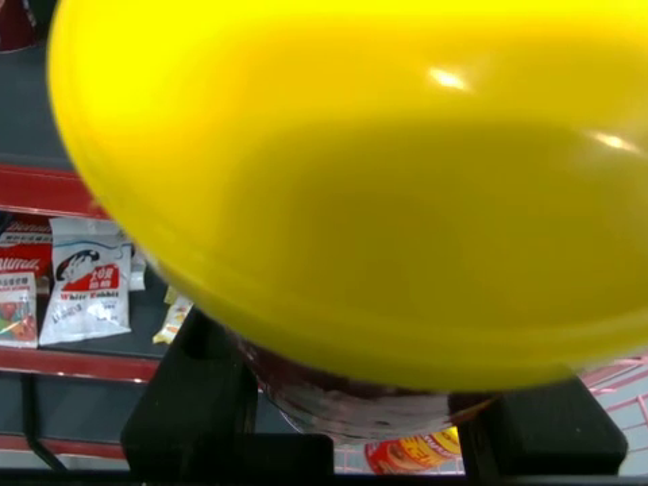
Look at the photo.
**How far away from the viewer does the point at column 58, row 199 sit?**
~36.7 centimetres

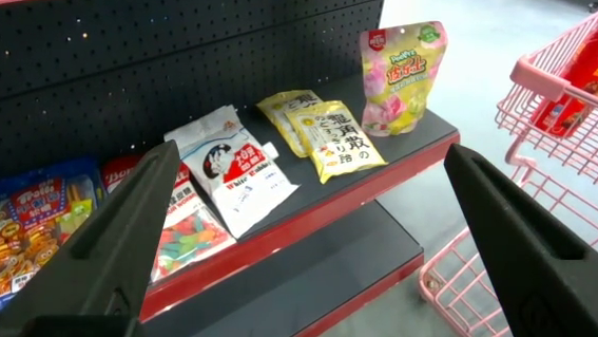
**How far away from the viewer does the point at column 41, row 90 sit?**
~50.4 centimetres

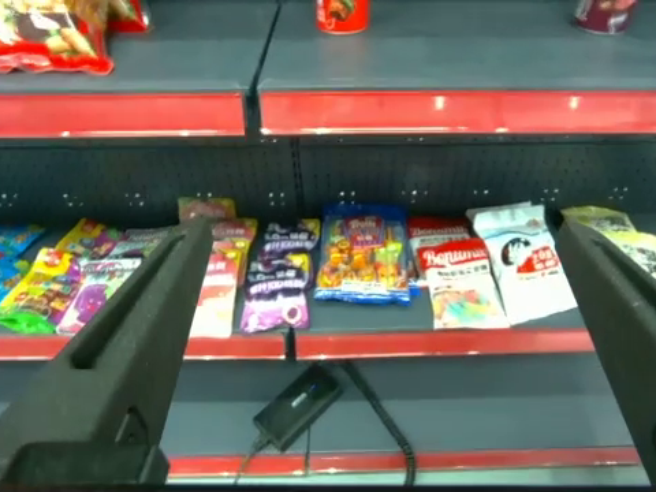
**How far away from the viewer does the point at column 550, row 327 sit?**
~71.3 centimetres

